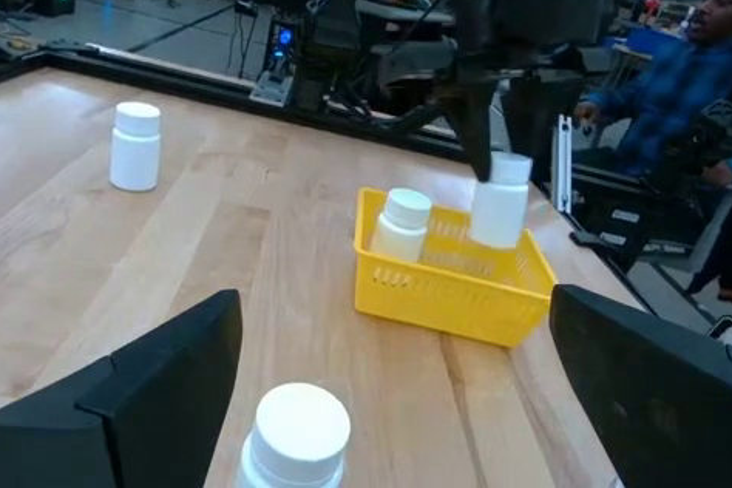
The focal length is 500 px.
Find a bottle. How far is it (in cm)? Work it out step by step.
Location: (292, 457)
Opposite edges: (247, 435), (348, 435)
Apparent span = 348 − 247 = 101 px
Physical span ≈ 3.6 cm
Depth = focal length × physical span ÷ apparent span = 500 × 3.6 ÷ 101 = 17.8 cm
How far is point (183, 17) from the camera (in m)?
3.396
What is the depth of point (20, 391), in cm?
24.1
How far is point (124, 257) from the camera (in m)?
0.348
